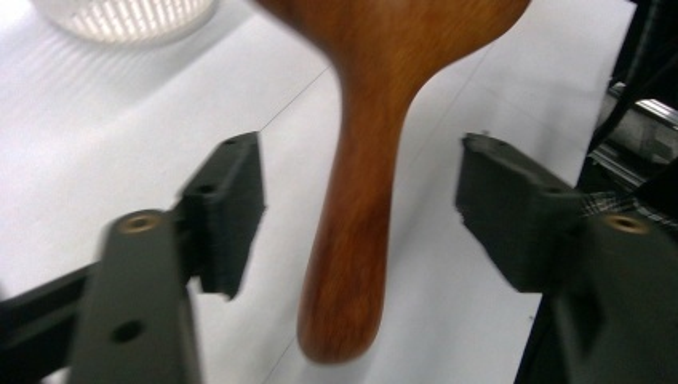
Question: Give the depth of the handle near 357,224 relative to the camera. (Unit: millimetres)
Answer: around 100 millimetres

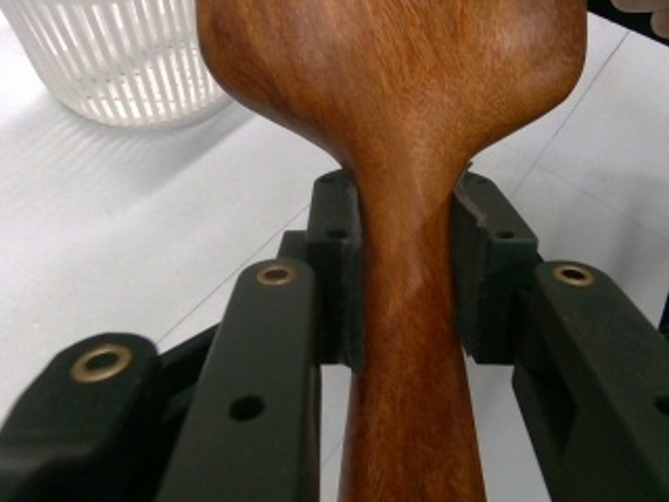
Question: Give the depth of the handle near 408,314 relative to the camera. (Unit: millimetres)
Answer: around 93 millimetres

